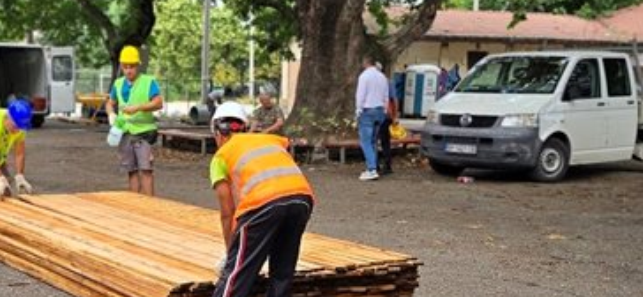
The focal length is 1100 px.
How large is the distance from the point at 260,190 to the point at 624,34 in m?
40.3

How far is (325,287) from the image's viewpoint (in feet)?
23.6

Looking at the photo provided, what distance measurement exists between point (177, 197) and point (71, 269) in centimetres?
644

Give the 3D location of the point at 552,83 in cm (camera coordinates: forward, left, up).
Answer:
(1639, -325, 90)

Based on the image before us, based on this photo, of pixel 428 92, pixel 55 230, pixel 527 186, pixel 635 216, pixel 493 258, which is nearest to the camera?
pixel 55 230

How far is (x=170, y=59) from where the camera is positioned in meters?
49.8

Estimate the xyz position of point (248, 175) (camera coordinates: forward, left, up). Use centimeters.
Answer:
(634, 42, -16)

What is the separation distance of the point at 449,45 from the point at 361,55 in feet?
69.0

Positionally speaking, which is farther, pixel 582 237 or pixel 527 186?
pixel 527 186

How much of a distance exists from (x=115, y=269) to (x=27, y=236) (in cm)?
163

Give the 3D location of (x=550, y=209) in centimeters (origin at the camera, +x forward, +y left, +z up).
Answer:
(1376, -273, -75)

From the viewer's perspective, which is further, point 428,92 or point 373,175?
point 428,92

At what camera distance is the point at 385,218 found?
12.6m

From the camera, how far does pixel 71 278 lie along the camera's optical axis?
7738 mm

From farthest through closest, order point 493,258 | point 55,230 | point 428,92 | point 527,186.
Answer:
1. point 428,92
2. point 527,186
3. point 493,258
4. point 55,230

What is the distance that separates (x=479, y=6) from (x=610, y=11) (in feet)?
24.8

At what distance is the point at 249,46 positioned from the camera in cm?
4851

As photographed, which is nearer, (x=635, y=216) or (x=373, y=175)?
(x=635, y=216)

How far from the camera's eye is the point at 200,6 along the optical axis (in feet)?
166

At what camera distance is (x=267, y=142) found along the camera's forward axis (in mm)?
6543

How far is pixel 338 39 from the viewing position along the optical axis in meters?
19.4

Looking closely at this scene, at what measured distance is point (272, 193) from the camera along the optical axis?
20.5 feet

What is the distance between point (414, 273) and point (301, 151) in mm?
11339
